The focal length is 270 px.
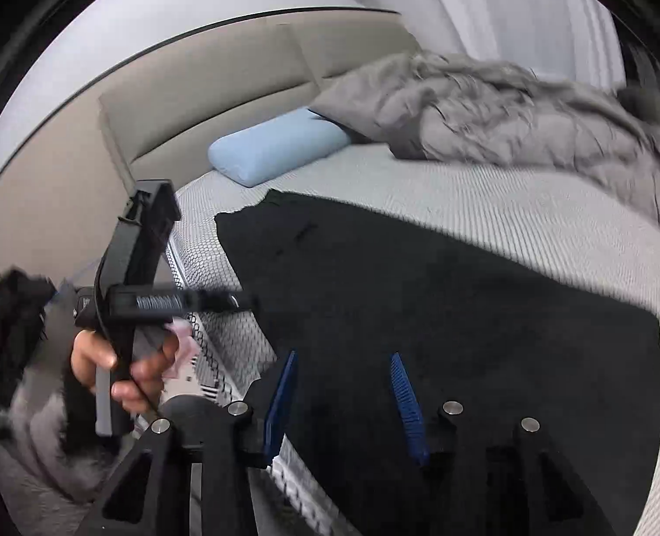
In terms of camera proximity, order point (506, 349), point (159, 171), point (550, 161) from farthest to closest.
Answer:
point (159, 171) → point (550, 161) → point (506, 349)

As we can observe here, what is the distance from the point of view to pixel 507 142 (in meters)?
0.458

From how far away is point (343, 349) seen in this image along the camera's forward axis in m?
0.206

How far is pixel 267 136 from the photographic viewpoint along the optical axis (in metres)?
0.784

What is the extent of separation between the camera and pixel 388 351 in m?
0.193

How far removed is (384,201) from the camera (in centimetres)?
46.1

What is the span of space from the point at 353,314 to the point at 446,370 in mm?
97

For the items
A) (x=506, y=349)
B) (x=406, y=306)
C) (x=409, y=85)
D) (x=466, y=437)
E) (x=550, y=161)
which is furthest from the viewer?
(x=409, y=85)

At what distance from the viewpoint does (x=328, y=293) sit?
0.267m

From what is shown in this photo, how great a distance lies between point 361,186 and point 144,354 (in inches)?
19.50

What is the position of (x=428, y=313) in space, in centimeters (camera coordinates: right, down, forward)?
(8.2, 3.7, 21.2)

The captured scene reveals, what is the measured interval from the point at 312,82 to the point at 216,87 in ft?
1.538

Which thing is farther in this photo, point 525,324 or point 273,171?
point 273,171

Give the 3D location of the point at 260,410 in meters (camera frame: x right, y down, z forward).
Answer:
(-0.022, 0.045, 0.075)

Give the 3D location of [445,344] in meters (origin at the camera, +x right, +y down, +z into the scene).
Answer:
(0.086, 0.056, 0.183)

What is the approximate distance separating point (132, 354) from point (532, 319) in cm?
33.3

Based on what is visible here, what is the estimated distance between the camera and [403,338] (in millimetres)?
199

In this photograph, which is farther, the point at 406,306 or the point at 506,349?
the point at 406,306

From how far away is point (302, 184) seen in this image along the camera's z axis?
0.647m

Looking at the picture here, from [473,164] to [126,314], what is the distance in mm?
648

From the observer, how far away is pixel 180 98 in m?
0.830

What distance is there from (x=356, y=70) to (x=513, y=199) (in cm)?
76.1

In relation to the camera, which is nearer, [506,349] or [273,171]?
[506,349]
